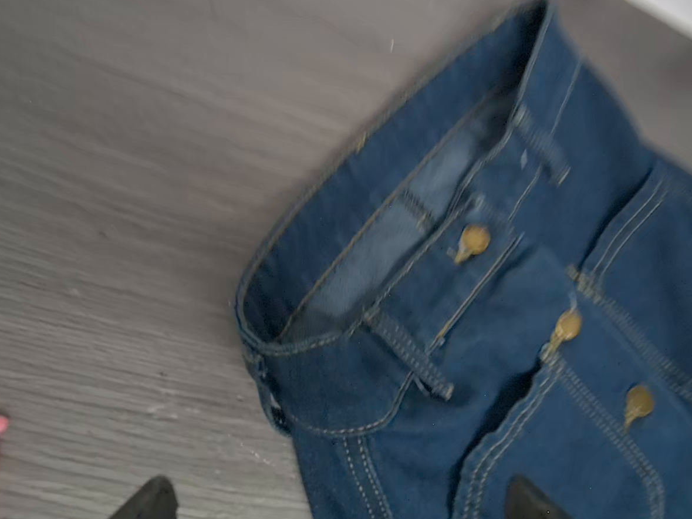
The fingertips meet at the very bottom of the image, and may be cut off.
Q1. The denim, left of the hand or right of it?
[1] right
[2] left
A1. [1] right

Q2. Depth of the denim from the viewer?
[1] 8.2 inches
[2] 12.1 inches
A2. [1] 8.2 inches

